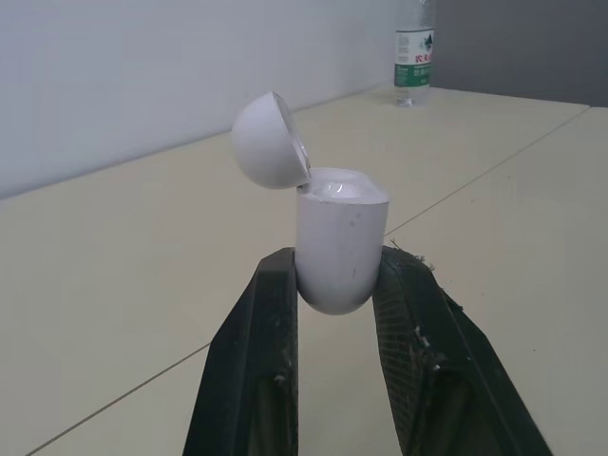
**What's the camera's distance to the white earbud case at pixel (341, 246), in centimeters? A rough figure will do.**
8 centimeters

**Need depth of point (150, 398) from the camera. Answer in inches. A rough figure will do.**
8 inches

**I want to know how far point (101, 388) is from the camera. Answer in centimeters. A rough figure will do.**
22 centimeters

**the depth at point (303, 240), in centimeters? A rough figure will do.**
8 centimeters

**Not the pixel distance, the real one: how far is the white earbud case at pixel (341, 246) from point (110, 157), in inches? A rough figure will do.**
22 inches

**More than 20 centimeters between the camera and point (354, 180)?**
No

